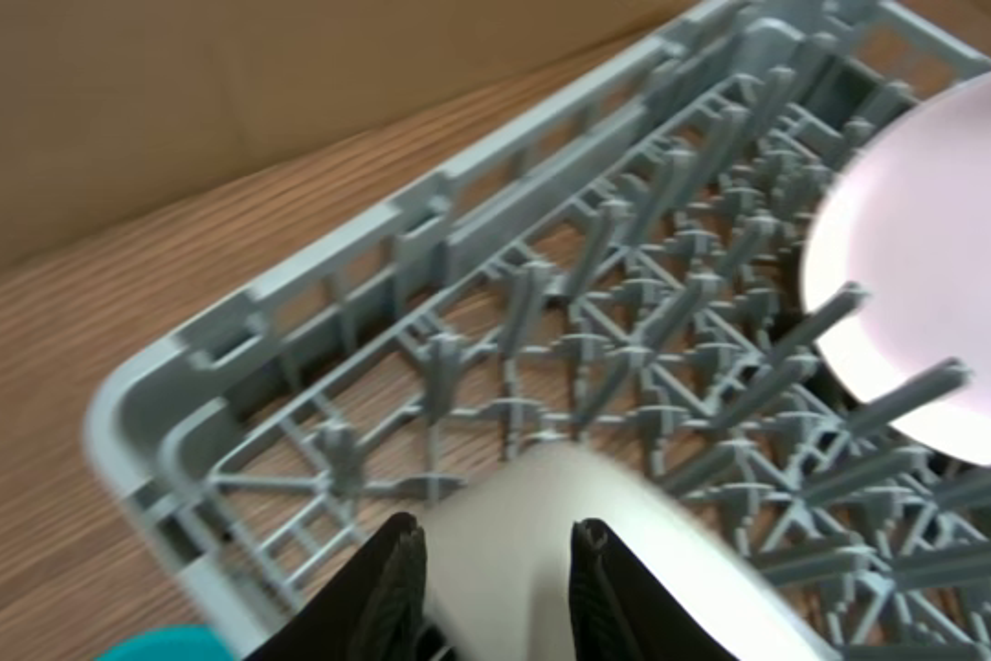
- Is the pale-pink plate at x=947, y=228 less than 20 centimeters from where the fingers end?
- No
